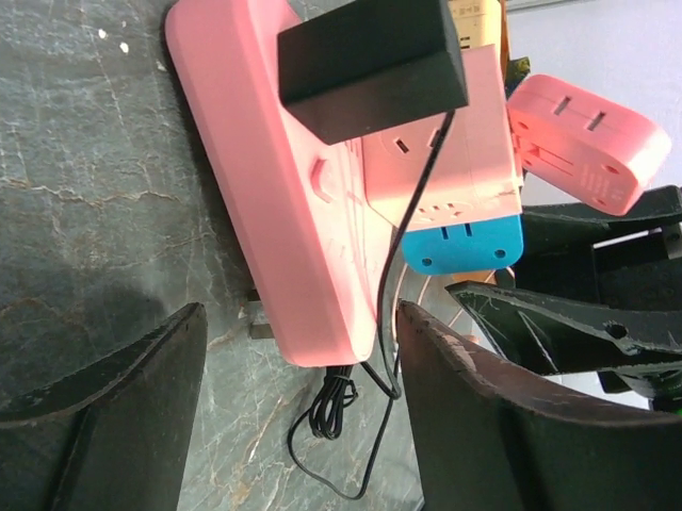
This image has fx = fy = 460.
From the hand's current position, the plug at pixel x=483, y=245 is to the right.
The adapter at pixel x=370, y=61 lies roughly 78 mm from the fingertips.
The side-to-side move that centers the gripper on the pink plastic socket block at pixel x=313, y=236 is 4 mm to the right.
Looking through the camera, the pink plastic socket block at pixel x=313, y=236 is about 146 mm away.
